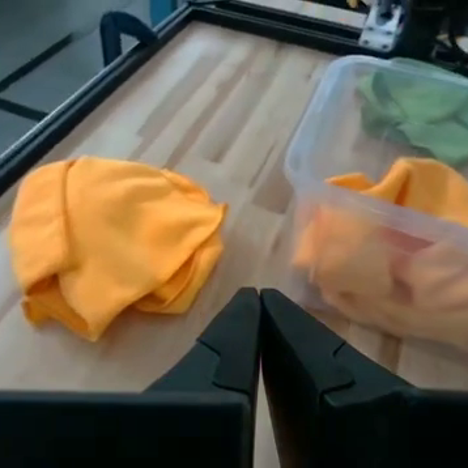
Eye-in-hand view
(1) To bring the orange cloth at x=114, y=237 to the middle of the view, should the viewport pan right or left?
Solution: left
(2) To approach the green towel at x=425, y=113, should a gripper at the image's centre head left or right in the picture?
Solution: right
